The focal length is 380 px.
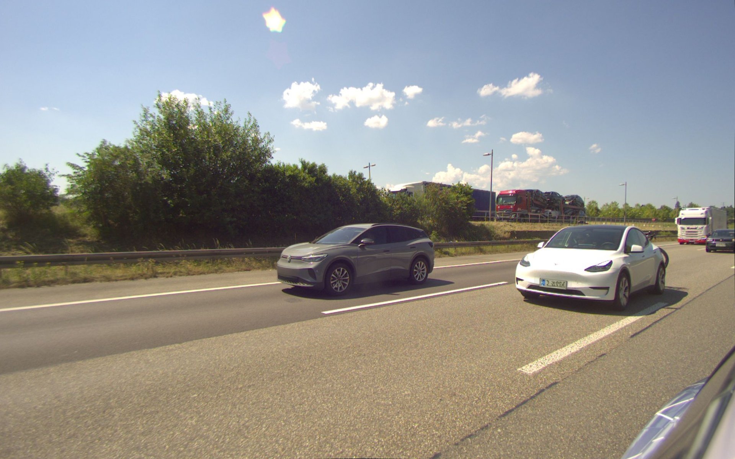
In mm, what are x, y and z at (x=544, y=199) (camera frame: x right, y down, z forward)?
(20923, -2798, 43747)

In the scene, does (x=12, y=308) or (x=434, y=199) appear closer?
(x=12, y=308)

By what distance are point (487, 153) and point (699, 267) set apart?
21.7m

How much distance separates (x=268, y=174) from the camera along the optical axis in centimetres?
1821

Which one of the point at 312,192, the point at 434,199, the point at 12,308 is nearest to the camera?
the point at 12,308

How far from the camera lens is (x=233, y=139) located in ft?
56.2

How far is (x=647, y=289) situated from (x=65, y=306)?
1274cm

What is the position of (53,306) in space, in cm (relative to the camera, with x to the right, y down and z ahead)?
(-572, 145, 703)

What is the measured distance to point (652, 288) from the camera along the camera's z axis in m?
9.08

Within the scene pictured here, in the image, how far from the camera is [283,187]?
18.4 meters

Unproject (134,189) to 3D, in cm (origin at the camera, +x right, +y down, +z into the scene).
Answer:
(-800, -120, 1332)

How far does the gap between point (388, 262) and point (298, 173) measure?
11.0 meters

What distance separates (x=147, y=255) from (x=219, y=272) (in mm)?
2153

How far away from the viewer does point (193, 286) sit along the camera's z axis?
9550mm

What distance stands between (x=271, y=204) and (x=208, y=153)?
4.00 meters

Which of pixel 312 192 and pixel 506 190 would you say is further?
pixel 506 190

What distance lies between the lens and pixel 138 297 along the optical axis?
797cm

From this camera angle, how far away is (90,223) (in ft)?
45.2

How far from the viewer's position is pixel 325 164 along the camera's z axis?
2042 centimetres

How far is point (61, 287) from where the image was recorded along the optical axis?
30.8 feet

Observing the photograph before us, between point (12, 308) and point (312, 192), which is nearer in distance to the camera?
point (12, 308)

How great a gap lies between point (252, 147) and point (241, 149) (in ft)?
3.77

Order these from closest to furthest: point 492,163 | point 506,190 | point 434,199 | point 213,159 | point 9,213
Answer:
point 9,213
point 213,159
point 434,199
point 492,163
point 506,190
